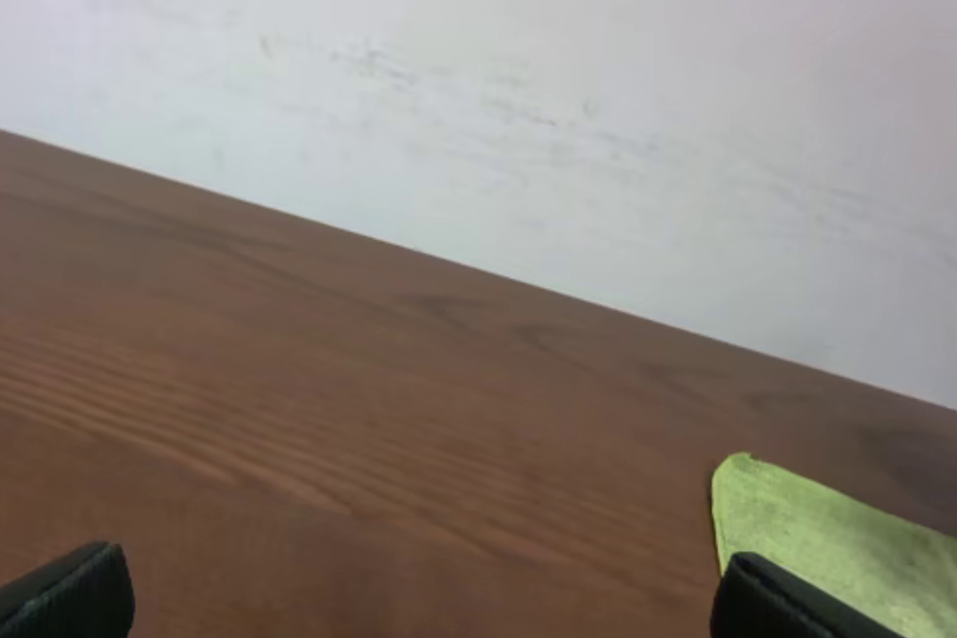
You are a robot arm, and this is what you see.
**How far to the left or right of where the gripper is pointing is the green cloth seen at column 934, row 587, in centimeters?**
31.8 centimeters right or so.

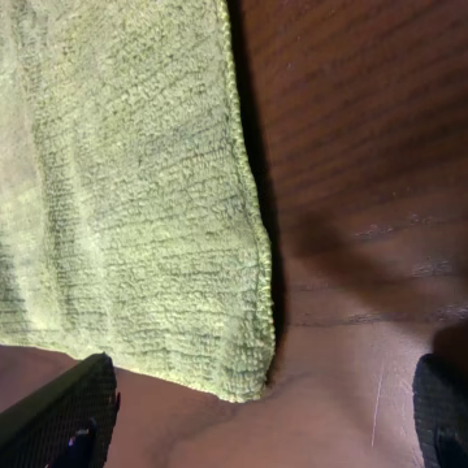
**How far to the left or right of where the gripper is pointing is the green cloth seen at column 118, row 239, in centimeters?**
5.8 centimeters left or so.

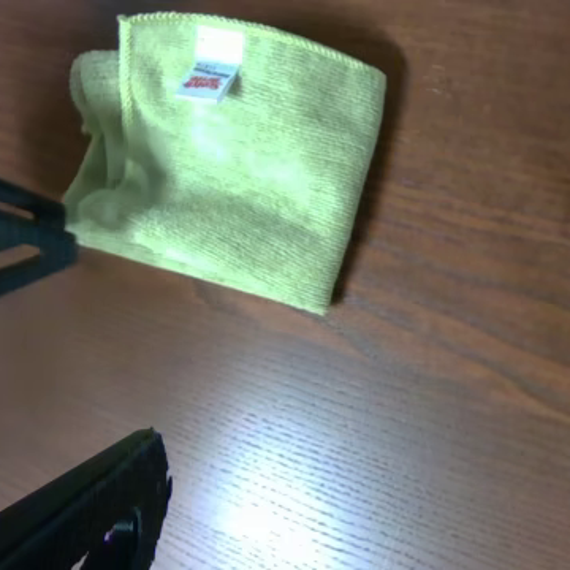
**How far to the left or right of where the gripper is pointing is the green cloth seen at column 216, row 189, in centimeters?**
7.8 centimeters left or so.

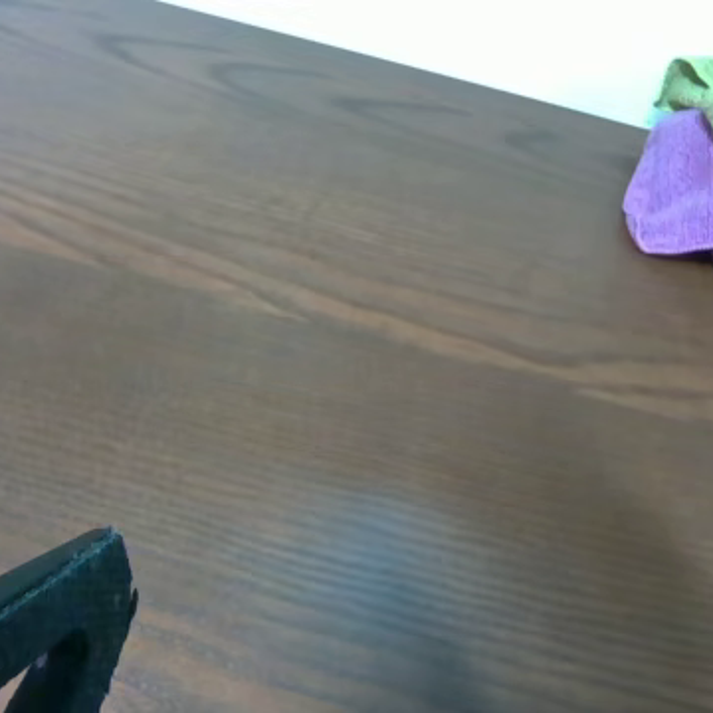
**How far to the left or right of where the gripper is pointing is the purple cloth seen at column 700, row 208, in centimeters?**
16.8 centimeters right or so.

